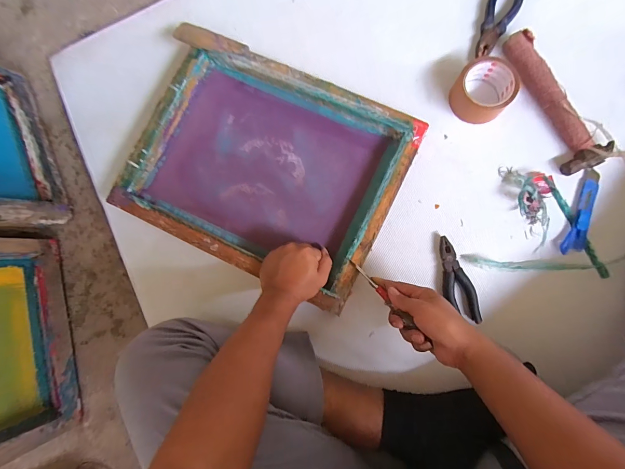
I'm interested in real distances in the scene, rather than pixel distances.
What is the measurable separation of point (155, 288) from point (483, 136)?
0.64 m

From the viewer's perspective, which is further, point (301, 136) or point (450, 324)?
point (301, 136)

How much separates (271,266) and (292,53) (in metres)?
0.41

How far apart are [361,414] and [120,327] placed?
47.7cm

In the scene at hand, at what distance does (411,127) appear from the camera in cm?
52.7

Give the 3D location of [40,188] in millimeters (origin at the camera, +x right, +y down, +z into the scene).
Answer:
(-538, -91, 616)

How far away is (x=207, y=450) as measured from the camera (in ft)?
0.86

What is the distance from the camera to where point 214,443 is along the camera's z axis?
0.27 m

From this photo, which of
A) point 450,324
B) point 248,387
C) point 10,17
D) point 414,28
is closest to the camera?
point 248,387

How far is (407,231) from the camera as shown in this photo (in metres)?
0.55

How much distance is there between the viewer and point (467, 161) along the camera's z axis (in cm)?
54.8

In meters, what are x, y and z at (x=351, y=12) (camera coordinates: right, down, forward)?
(0.074, -0.420, 0.590)

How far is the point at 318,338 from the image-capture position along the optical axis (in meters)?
0.53

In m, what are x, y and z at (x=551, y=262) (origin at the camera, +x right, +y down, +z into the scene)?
(0.388, 0.046, 0.506)

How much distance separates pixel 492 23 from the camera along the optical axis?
1.828 ft

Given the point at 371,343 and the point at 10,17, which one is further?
the point at 10,17

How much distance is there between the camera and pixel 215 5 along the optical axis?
0.61 m

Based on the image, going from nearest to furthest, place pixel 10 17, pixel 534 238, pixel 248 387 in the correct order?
pixel 248 387 → pixel 534 238 → pixel 10 17

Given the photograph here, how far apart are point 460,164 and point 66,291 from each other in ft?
2.56

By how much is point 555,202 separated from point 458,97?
0.24m

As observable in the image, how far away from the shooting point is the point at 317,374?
467mm

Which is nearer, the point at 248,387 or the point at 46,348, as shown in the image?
the point at 248,387

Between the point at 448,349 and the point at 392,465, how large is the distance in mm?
206
